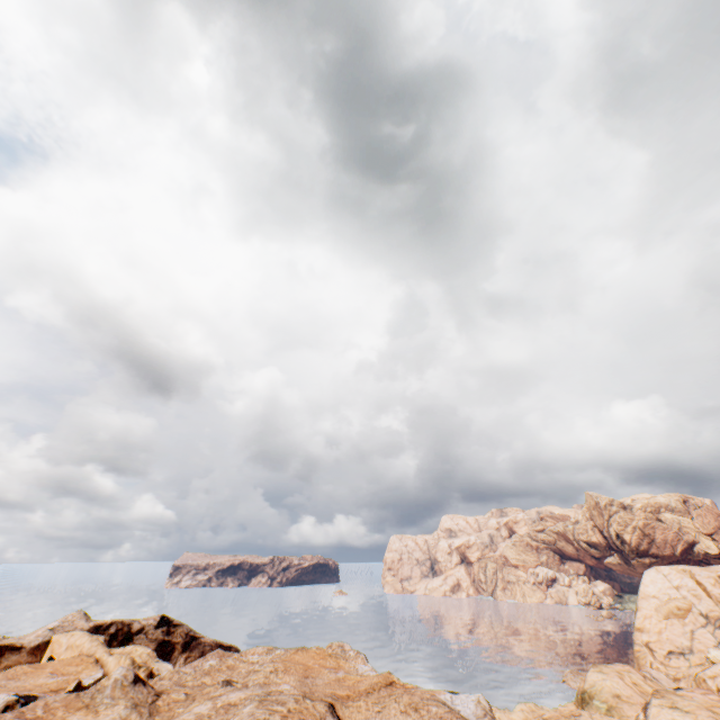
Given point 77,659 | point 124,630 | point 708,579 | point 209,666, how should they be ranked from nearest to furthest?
point 209,666, point 77,659, point 124,630, point 708,579

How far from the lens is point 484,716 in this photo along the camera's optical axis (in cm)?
2803

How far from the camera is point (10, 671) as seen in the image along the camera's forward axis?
142 feet

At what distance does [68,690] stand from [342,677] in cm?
2790

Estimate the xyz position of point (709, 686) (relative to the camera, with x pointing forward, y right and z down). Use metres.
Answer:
(55.75, 54.09, 50.61)

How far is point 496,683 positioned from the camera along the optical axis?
67.1 meters

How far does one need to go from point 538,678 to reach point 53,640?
84.6 m

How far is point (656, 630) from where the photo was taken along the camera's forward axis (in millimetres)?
72438

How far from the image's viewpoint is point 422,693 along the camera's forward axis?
97.1 feet

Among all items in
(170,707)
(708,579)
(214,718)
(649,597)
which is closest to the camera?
(214,718)

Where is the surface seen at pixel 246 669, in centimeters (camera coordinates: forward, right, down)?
(4062, -1276, 3498)

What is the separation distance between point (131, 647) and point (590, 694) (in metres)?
64.2

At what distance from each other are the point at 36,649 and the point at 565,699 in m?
85.0

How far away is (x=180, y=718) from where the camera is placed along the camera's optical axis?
2889 cm

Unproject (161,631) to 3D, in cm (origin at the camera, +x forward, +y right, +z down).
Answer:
(6956, -3837, 5250)

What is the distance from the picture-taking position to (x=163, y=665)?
2175 inches

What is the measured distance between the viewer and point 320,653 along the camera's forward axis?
135 ft

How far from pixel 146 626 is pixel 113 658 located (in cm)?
1995

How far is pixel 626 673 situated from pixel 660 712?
26397mm

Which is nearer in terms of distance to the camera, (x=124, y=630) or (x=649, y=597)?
(x=124, y=630)

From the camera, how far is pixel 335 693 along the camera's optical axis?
109ft

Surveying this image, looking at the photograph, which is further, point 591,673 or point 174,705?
point 591,673

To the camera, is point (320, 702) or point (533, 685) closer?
point (320, 702)
